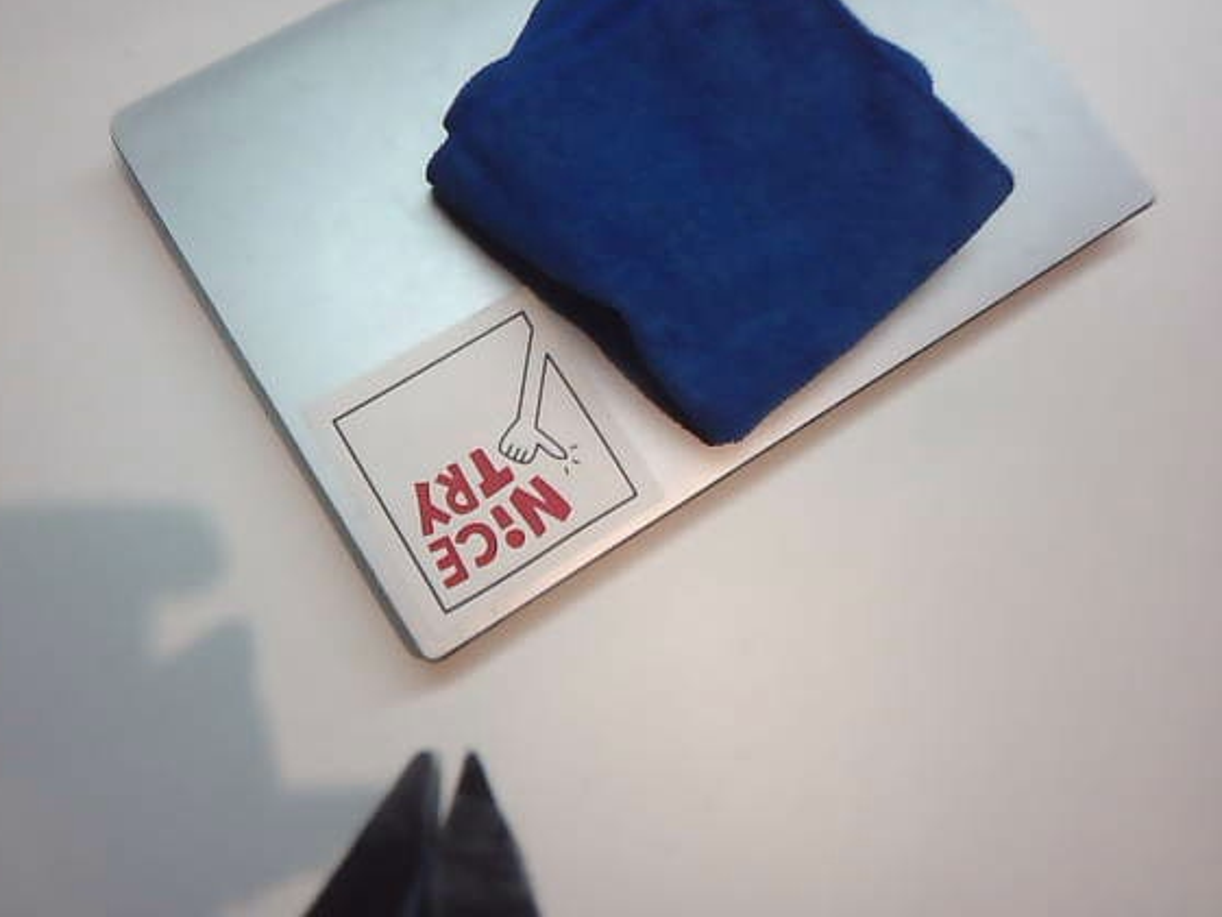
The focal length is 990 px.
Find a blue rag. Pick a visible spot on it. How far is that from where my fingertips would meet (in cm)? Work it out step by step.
Where the fingertips would meet: at (446, 793), depth ~ 9.5 cm
Blue rag: at (711, 166), depth ~ 34.4 cm
Forward = object depth - fingertip depth = 34.4 - 9.5 = 24.9 cm
Right of the fingertips ~ 6.8 cm
Down from the fingertips ~ -11.8 cm
Total distance = sqrt(forward**2 + right**2 + down**2) = sqrt(24.9**2 + 6.8**2 + (-11.8)**2) = 28.4 cm
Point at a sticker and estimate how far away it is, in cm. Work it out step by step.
Pixel: (478, 447)
Edges: (424, 347), (543, 567)
Span in pixels = sqrt((543 - 424)**2 + (567 - 347)**2) = 250 px
Physical span ~ 8.8 cm
Depth = focal length * physical span / span in pixels = 990 * 8.8 / 250 = 34.8 cm
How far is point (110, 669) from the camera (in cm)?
33.5
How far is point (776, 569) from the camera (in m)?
0.355
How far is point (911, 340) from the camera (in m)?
0.362
